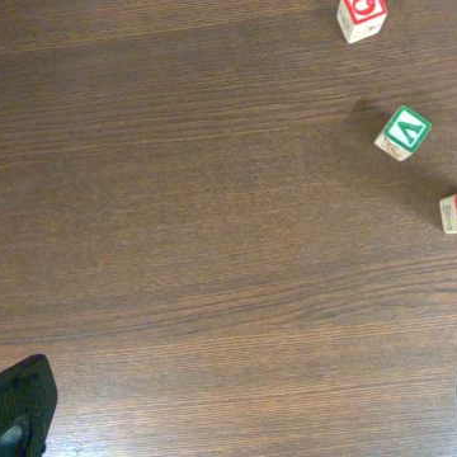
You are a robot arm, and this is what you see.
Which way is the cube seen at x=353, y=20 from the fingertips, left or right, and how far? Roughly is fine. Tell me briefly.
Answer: Should be 77mm to the right.
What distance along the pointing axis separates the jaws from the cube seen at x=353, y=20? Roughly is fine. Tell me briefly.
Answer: 311mm.
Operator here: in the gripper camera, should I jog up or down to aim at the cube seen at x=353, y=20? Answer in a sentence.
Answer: Move up in the image.
